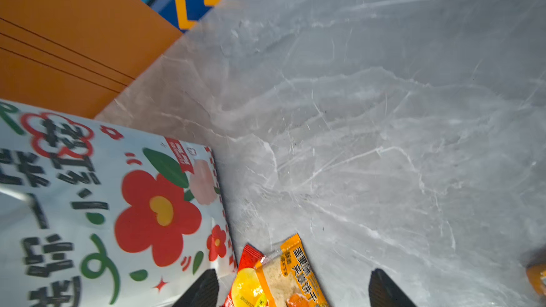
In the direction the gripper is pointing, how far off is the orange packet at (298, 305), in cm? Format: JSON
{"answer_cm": 9.8}
